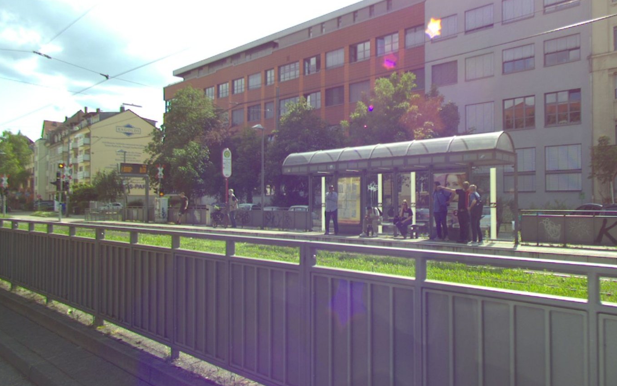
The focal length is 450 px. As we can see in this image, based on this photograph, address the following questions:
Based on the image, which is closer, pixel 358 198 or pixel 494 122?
pixel 358 198

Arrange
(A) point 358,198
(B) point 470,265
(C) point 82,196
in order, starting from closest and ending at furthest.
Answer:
1. (B) point 470,265
2. (A) point 358,198
3. (C) point 82,196

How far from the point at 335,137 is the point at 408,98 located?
19.9 feet

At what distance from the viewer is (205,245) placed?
16.4 meters

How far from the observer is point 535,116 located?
35743 mm

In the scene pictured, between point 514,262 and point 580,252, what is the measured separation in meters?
1.48

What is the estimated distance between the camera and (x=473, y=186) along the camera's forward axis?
11968 millimetres

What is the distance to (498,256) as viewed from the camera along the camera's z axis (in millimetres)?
10577

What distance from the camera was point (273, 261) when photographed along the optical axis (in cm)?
1177

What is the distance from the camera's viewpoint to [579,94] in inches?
1553

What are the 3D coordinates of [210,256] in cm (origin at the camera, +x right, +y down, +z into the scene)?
(-271, 171, 1273)

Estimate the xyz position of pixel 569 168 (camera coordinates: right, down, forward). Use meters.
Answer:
(20.44, -1.85, 34.07)

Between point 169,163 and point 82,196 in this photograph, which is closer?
point 169,163

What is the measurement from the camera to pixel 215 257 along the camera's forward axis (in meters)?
12.5

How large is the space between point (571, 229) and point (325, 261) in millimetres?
6615

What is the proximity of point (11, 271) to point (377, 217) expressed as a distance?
1082 centimetres

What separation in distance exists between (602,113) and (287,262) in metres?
31.6

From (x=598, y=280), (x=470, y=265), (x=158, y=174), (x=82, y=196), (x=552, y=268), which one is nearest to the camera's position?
(x=598, y=280)

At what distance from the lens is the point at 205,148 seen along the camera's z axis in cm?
4049

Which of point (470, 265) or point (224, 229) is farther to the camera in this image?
point (224, 229)

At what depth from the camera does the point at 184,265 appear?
35.5ft

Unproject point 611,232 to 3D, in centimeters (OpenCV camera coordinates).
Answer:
(768, 97, 1099)

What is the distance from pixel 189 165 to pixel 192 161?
0.52m
